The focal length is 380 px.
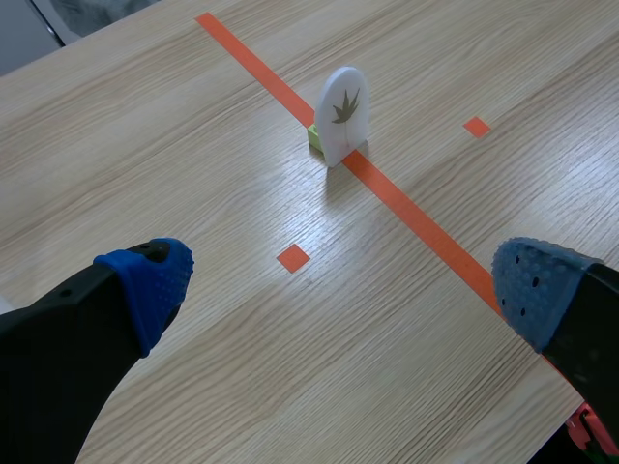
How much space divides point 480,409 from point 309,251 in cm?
16.8

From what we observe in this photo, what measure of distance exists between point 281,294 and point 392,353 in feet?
0.308

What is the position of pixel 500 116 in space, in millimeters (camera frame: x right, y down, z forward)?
(181, -120, 364)

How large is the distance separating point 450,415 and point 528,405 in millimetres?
54

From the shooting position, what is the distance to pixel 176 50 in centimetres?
43.4

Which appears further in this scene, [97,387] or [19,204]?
[19,204]

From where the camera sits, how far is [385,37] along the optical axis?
423mm

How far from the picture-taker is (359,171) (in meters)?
0.345

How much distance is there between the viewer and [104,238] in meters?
0.332

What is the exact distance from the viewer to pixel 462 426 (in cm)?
25.2

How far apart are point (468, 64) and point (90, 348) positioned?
0.437 meters

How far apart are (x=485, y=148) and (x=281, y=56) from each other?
237 mm

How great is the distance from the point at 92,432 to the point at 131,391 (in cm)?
3.5

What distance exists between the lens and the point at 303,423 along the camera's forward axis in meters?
0.259

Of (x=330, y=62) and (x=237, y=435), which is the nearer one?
(x=237, y=435)

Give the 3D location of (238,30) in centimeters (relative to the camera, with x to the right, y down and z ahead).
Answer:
(-8.8, -24.6, 44.3)

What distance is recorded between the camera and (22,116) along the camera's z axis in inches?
15.86

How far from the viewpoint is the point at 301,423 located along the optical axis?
0.259 meters

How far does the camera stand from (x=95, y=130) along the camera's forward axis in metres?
0.388

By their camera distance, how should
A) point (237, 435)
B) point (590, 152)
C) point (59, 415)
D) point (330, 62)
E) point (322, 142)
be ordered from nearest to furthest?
point (59, 415) < point (237, 435) < point (322, 142) < point (590, 152) < point (330, 62)

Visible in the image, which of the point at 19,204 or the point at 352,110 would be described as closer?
the point at 352,110

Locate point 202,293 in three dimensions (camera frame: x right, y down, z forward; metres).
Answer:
(-0.088, 0.043, 0.304)

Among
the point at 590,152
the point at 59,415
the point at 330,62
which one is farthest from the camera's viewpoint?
the point at 330,62
